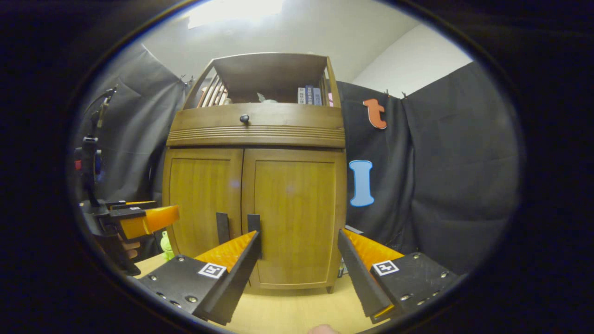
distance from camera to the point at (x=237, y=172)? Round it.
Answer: About 0.35 m.
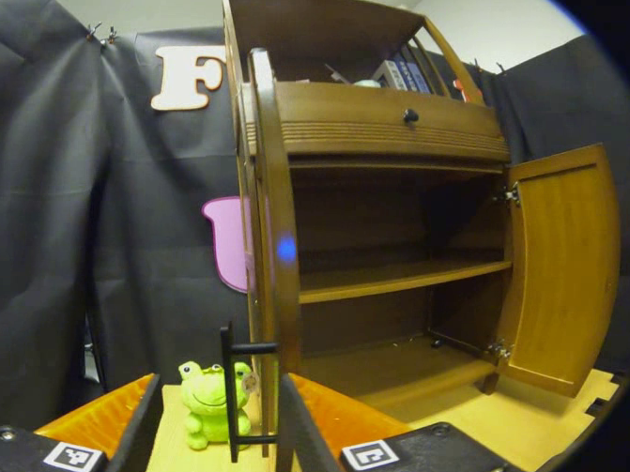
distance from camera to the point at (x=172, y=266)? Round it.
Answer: About 0.66 m.
